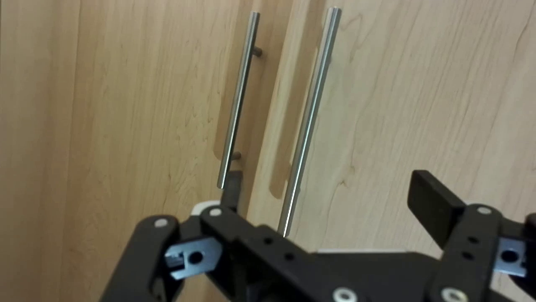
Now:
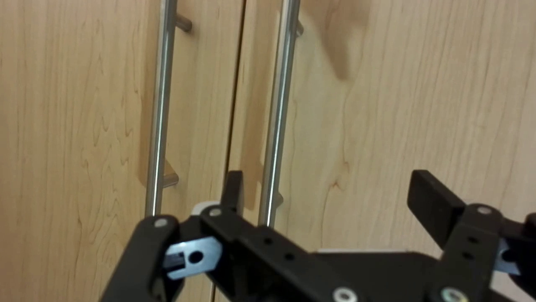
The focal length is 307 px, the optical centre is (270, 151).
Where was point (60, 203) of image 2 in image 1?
[157, 162]
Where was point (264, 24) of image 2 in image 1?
[312, 59]
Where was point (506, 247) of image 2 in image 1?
on the gripper
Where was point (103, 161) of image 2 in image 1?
[190, 137]
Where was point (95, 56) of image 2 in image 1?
[192, 65]
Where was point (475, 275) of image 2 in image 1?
on the gripper
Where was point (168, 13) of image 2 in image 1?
[249, 48]
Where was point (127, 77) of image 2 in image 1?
[213, 82]
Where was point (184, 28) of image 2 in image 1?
[257, 55]
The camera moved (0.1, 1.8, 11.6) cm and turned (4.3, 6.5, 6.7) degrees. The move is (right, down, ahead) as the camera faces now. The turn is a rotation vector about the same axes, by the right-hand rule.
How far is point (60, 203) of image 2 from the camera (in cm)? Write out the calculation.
Same point in image 1: (157, 162)
Lens distortion: small
Without the rotation = (157, 162) rotated by (-4.3, -6.5, -6.7) degrees = (118, 202)
Disparity in x = 118 - 60 = 58 px
Pixels from centre = 118 - 270 = -152 px
Depth = (focal length * move right - pixels from centre * move ahead) / disparity = (307 * 0.1 - (-152) * 11.6) / 58 = (30.7 - (-1763.2)) / 58 = 1793.9 / 58 = 30.9 cm
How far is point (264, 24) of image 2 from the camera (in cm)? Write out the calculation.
Same point in image 1: (312, 59)
Lens distortion: small
Without the rotation = (312, 59) rotated by (-4.3, -6.5, -6.7) degrees = (267, 82)
Disparity in y = 82 - 24 = 58 px
Pixels from centre = 82 - 151 = -69 px
Depth = (focal length * move down - pixels from centre * move ahead) / disparity = (307 * 1.8 - (-69) * 11.6) / 58 = (552.6 - (-800.4)) / 58 = 1353 / 58 = 23.3 cm
